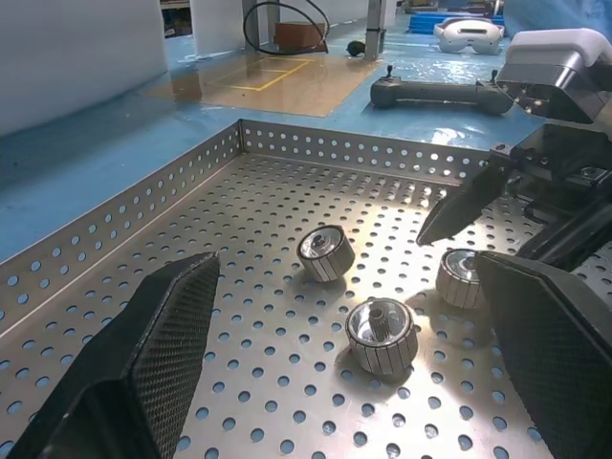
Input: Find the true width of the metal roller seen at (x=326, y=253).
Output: Around 3 cm.
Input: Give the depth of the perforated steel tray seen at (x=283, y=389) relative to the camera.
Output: Around 19 cm.
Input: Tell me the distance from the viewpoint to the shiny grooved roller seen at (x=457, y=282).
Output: Around 22 cm.
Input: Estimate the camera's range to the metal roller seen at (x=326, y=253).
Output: Around 24 cm.
